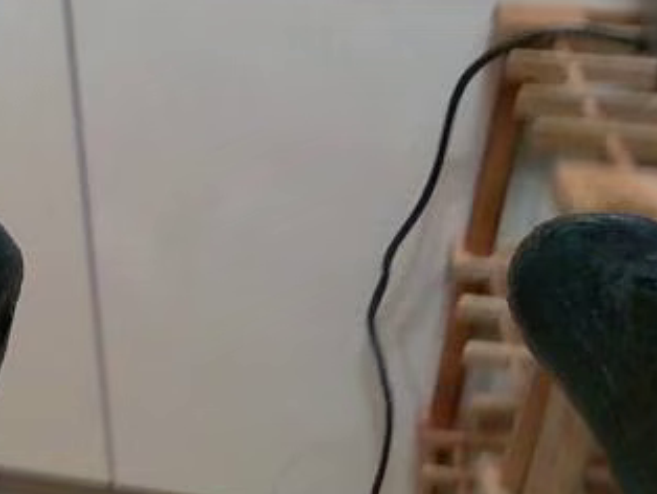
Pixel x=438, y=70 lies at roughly 57.7 centimetres from the camera.
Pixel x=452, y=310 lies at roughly 64.4 centimetres from the camera.
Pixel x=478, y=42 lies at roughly 56.5 centimetres from the camera.
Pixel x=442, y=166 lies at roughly 60.7 centimetres from the camera.
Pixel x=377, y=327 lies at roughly 71.1 centimetres from the camera.
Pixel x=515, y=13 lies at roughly 53.2 centimetres from the camera.
